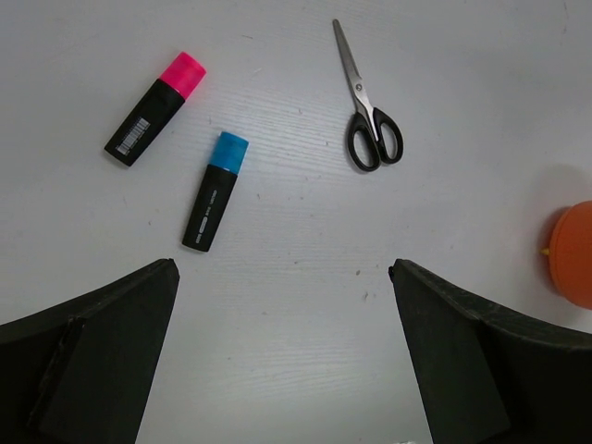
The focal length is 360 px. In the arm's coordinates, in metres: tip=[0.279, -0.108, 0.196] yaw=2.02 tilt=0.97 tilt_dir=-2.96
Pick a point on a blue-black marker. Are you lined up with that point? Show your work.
Blue-black marker: pixel (218, 180)
Spot straight below the gripper: (217, 251)
Error right in the picture ≈ -0.002 m
Error up in the picture ≈ 0.061 m
Picture right, in the arm's axes = (cos(yaw), sin(yaw)) = (cos(2.02), sin(2.02)) = (-0.434, 0.901)
Picture up, in the arm's axes = (-sin(yaw), cos(yaw)) = (-0.901, -0.434)
Move = error right · picture right + error up · picture up = -0.002 · (-0.434, 0.901) + 0.061 · (-0.901, -0.434) = (-0.054, -0.028) m
Goal = tip + move = (0.279, -0.108) + (-0.054, -0.028) = (0.225, -0.136) m
Length of the move = √((-0.054)² + (-0.028)²) = 0.061 m
Lined up (within 0.02 m)? 0.061 ≥ 0.02, so no
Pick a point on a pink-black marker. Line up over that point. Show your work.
Pink-black marker: pixel (178, 82)
Spot straight below the gripper: (217, 251)
Error right in the picture ≈ -0.035 m
Error up in the picture ≈ 0.139 m
Picture right, in the arm's axes = (cos(yaw), sin(yaw)) = (cos(2.02), sin(2.02)) = (-0.434, 0.901)
Picture up, in the arm's axes = (-sin(yaw), cos(yaw)) = (-0.901, -0.434)
Move = error right · picture right + error up · picture up = -0.035 · (-0.434, 0.901) + 0.139 · (-0.901, -0.434) = (-0.110, -0.092) m
Goal = tip + move = (0.279, -0.108) + (-0.110, -0.092) = (0.169, -0.200) m
Length of the move = √((-0.110)² + (-0.092)²) = 0.143 m
Lined up before moving (within 0.02 m)? 0.143 ≥ 0.02, so no
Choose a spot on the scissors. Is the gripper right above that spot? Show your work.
Scissors: pixel (368, 120)
Spot straight below the gripper: (217, 251)
Error right in the picture ≈ 0.152 m
Error up in the picture ≈ 0.132 m
Picture right, in the arm's axes = (cos(yaw), sin(yaw)) = (cos(2.02), sin(2.02)) = (-0.434, 0.901)
Picture up, in the arm's axes = (-sin(yaw), cos(yaw)) = (-0.901, -0.434)
Move = error right · picture right + error up · picture up = 0.152 · (-0.434, 0.901) + 0.132 · (-0.901, -0.434) = (-0.185, 0.080) m
Goal = tip + move = (0.279, -0.108) + (-0.185, 0.080) = (0.094, -0.028) m
Length of the move = √((-0.185)² + 0.080²) = 0.202 m
Lined up (within 0.02 m)? 0.202 ≥ 0.02, so no
